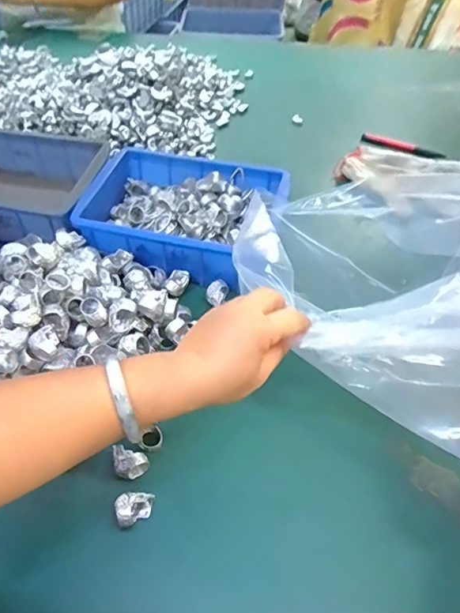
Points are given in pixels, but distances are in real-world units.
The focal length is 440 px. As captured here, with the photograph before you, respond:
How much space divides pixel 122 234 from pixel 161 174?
15.6cm

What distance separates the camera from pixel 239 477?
0.40 metres

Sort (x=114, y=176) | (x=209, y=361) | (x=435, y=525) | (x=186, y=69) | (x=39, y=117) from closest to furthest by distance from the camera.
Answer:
(x=209, y=361)
(x=435, y=525)
(x=114, y=176)
(x=39, y=117)
(x=186, y=69)

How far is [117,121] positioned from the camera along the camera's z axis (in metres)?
0.75

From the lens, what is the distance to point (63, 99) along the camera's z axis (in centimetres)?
76.0

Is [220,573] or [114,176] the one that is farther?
[114,176]

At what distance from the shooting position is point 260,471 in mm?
403

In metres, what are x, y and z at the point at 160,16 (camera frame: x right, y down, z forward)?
(-0.366, -1.446, 2.386)

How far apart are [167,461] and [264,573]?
12.6 cm

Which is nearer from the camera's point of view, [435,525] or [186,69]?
[435,525]

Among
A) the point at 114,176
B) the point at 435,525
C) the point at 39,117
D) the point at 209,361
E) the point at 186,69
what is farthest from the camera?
the point at 186,69

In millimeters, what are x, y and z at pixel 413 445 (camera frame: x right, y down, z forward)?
(171, 133, 422)

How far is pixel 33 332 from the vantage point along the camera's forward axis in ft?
1.38

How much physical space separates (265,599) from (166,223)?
42.5cm

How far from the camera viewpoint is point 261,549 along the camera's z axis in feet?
1.18

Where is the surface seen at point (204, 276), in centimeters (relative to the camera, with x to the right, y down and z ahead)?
(-3.4, -3.4, 55.4)

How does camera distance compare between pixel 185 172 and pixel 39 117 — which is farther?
pixel 39 117

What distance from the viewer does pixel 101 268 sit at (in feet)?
1.65

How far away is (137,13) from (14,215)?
2072 mm

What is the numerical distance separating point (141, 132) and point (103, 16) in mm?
673

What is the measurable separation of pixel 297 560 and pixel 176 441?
0.15 metres

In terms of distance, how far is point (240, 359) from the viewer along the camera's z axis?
0.33 m

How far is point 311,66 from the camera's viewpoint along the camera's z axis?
0.96 m
